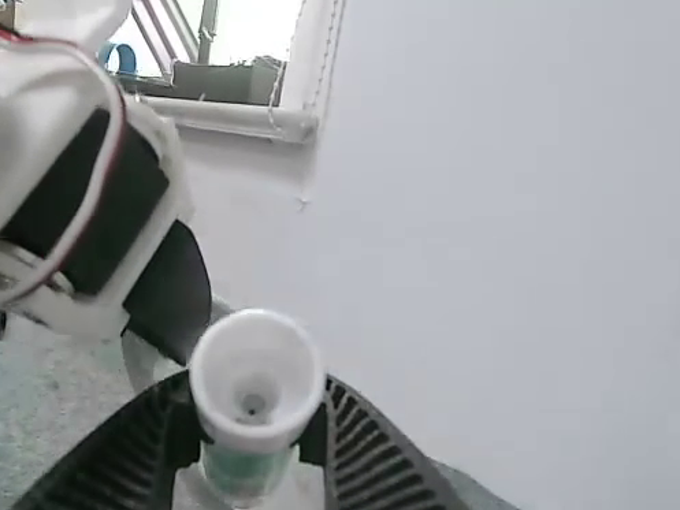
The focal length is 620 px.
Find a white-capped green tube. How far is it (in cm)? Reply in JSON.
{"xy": [251, 376], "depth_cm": 11.7}
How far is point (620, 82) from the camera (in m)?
0.431
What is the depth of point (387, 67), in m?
0.578
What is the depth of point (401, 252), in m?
0.563
